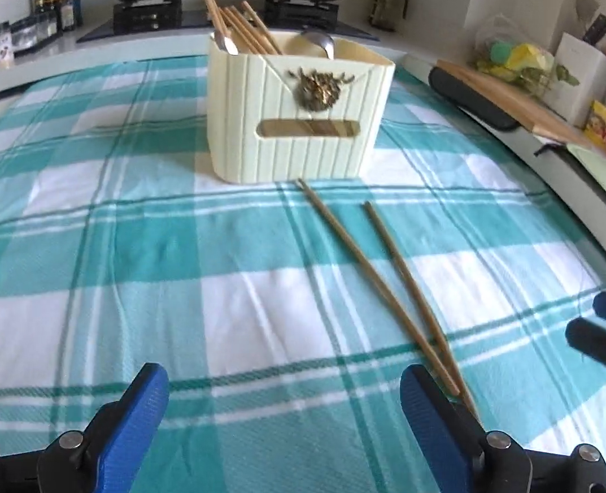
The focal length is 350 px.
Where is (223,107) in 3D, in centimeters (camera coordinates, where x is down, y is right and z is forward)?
(-11.7, -6.4, 27.0)

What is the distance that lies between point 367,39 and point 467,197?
0.633 meters

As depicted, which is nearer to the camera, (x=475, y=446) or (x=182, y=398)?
(x=475, y=446)

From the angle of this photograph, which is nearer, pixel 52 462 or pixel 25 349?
pixel 52 462

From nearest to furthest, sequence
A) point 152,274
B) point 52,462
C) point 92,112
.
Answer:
point 52,462 → point 152,274 → point 92,112

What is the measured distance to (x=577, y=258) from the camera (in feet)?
1.098

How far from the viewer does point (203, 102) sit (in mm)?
452

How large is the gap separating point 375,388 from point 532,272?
224mm

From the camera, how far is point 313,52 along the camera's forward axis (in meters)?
0.349

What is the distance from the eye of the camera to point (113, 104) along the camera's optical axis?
0.434 metres

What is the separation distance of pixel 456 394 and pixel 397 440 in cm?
5.3

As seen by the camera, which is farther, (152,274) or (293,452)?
(152,274)

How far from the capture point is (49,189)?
0.918 feet

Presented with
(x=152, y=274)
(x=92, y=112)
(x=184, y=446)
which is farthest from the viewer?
(x=92, y=112)

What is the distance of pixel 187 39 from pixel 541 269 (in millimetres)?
719

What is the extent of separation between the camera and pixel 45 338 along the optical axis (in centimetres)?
17.5

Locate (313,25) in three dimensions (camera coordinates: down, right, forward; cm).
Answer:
(-60.1, 3.7, 81.1)

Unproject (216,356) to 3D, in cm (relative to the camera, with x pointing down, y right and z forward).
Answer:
(6.4, -5.0, 19.2)

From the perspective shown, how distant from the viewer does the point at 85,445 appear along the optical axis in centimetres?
6.3

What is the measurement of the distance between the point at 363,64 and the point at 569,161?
37.2 cm

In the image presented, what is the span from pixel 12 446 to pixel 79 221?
0.192 meters

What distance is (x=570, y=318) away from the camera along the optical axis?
26.1 cm

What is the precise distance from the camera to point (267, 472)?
0.147 meters
